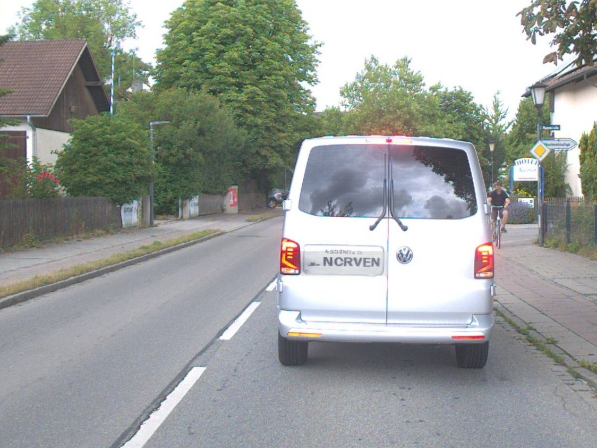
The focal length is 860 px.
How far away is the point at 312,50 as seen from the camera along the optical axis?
5691 cm

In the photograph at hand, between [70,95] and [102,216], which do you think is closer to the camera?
[102,216]

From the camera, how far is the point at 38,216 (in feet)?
69.8

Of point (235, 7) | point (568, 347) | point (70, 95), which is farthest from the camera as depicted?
point (235, 7)

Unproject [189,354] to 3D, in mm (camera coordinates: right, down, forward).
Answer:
(-1018, 1161, 8213)

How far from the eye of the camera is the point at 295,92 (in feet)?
181

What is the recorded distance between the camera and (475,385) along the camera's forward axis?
6.91 meters

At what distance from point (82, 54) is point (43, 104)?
5.13m

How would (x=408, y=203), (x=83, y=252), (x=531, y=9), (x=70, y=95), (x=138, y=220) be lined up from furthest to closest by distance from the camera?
(x=70, y=95) → (x=138, y=220) → (x=83, y=252) → (x=531, y=9) → (x=408, y=203)

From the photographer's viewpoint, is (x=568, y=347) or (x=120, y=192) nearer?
(x=568, y=347)

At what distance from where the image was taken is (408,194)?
22.4 ft

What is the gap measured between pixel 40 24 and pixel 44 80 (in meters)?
7.15

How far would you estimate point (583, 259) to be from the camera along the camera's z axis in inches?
688

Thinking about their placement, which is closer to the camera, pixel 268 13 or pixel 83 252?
pixel 83 252

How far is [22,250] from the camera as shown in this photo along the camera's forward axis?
1991cm

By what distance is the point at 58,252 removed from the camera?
1973 cm

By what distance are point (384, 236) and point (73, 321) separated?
16.0 ft

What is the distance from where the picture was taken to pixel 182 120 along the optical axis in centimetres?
3924

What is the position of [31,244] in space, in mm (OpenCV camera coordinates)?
(-6266, 448, 20762)

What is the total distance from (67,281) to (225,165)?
34.4 meters

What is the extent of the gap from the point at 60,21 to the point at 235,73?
12.0 meters

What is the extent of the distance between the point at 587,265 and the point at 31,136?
1272 inches

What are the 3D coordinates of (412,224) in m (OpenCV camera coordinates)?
(0.94, 0.00, 7.06)
